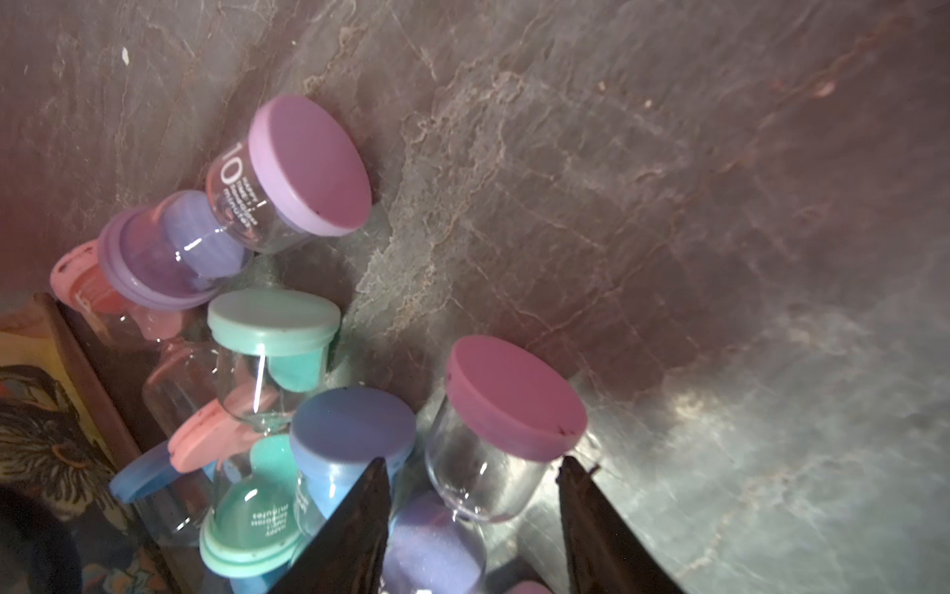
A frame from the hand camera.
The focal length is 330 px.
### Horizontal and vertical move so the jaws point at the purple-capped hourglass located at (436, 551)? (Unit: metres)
left 0.011 meters, down 0.031 meters

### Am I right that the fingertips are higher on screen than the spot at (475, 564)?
yes

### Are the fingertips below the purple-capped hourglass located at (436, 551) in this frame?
no

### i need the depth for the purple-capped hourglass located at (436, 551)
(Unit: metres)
around 0.109 meters

